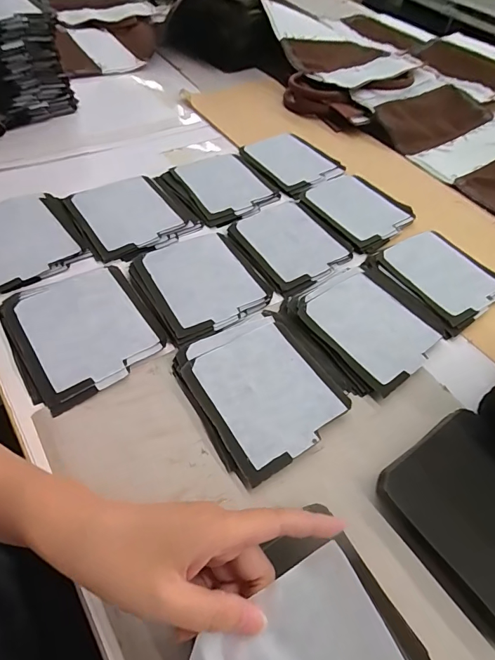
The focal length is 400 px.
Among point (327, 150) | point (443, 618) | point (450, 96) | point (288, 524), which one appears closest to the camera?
point (288, 524)

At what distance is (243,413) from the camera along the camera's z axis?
14.77 inches

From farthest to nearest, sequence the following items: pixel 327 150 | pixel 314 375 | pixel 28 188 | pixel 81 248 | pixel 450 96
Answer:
pixel 450 96 > pixel 327 150 > pixel 28 188 > pixel 81 248 > pixel 314 375

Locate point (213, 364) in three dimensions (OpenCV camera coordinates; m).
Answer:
(-0.035, 0.034, 0.400)

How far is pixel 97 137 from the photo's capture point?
638 millimetres

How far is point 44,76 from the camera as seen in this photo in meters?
0.612

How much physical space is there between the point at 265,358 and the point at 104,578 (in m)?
0.244

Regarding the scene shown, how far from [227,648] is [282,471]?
0.470ft

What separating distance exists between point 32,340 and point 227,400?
20.2 centimetres

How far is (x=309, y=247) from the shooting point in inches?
20.40

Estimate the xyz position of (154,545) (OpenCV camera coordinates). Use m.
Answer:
(-0.051, 0.118, 0.216)

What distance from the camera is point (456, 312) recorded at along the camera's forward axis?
1.563 ft

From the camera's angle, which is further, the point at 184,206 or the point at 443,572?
the point at 184,206

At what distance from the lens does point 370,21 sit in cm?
110.5

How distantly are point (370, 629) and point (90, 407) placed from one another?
275 millimetres

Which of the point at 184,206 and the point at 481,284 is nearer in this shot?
the point at 481,284

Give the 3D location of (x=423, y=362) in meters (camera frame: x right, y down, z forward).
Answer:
(0.189, 0.035, 0.427)

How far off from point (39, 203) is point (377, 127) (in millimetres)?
590

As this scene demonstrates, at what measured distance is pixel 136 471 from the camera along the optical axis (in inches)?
13.43

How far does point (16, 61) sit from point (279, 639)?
755 mm

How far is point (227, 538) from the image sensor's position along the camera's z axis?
0.733 feet

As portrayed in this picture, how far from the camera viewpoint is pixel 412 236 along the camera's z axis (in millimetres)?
551
